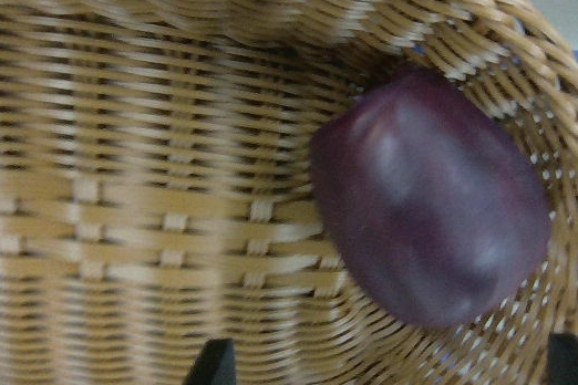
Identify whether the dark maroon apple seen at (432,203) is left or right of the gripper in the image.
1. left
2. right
2
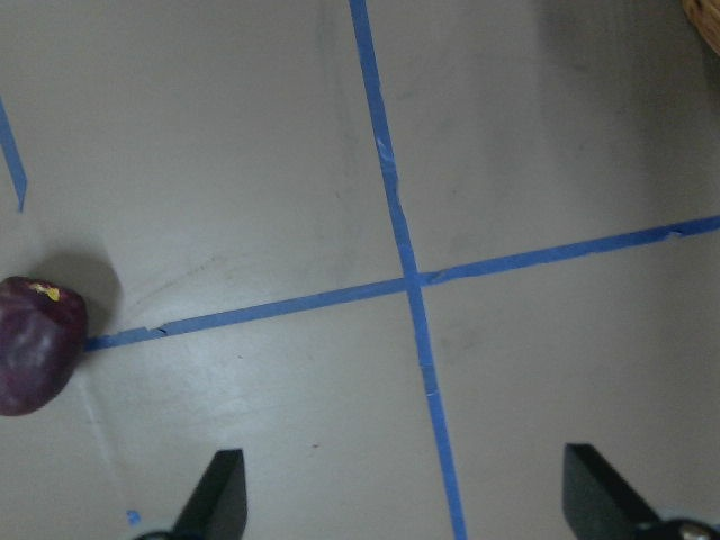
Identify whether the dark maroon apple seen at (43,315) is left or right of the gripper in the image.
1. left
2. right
1
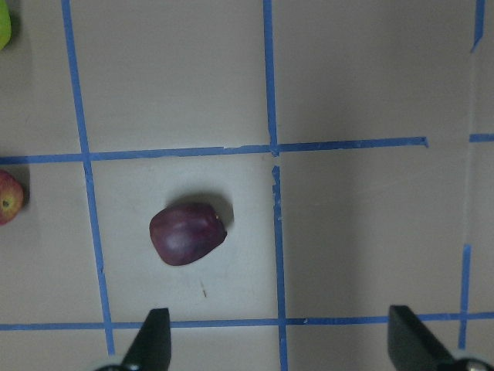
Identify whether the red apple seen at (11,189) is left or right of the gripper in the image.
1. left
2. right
1
